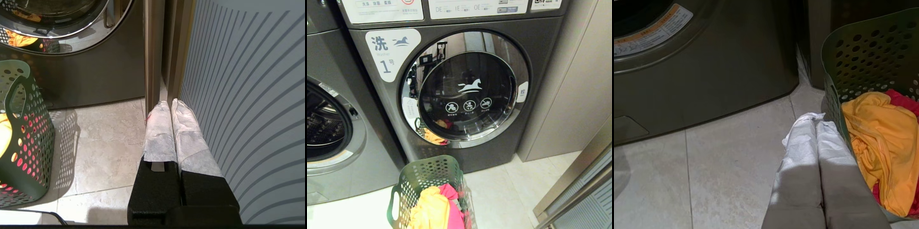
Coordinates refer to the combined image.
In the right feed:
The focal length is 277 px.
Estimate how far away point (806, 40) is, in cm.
68.9
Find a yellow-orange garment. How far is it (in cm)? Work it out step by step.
Location: (882, 144)
Opposite edges: (871, 92), (909, 208)
Size in pixels = sqrt((909 - 871)^2 + (208 - 92)^2) = 122 px
True size ≈ 27.5 cm
Distance from the camera = focal length * true size / size in pixels = 277 * 27.5 / 122 = 62.4 cm
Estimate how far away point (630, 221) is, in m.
0.754
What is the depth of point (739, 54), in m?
0.640
